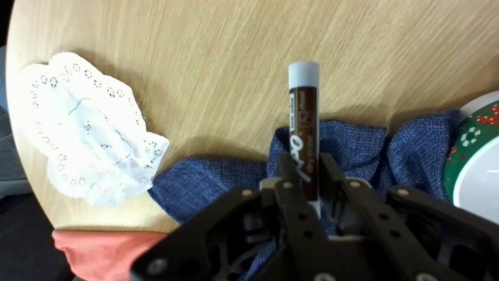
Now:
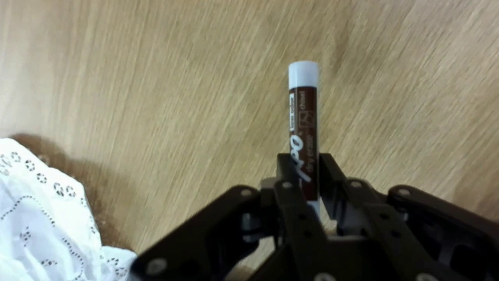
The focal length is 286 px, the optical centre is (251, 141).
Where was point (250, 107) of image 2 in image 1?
[249, 30]
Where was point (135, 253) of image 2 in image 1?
[168, 139]
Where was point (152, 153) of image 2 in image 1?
[179, 65]
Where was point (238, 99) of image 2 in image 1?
[241, 24]
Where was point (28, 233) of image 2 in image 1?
[89, 125]
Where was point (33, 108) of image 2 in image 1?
[88, 29]
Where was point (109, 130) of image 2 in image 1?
[147, 47]
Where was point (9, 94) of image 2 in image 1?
[68, 18]
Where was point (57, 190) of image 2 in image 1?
[110, 93]
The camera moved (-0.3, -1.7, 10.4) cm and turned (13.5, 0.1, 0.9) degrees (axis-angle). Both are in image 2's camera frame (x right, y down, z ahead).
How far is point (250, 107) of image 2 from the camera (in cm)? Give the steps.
Same point in image 1: (249, 30)
Lens distortion: small
Without the rotation = (249, 30) rotated by (-13.5, -0.1, -0.9) degrees = (248, 102)
Disparity in y = 102 − 107 = -5 px, too small to triangulate
Depth ≈ 19.9 cm
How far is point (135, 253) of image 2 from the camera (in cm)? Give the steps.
Same point in image 1: (168, 139)
Lens distortion: small
Without the rotation = (168, 139) rotated by (-13.5, -0.1, -0.9) degrees = (166, 209)
Disparity in y = 209 − 253 = -44 px
Pixels from centre = 209 − 141 = 68 px
Depth = (focal length × move down − pixels from centre × move ahead) / disparity = (286 × (-1.7) − 68 × 10.4) / (-44) = (-486.2 − 707.2) / (-44) = -1193.4 / (-44) = 27.1 cm
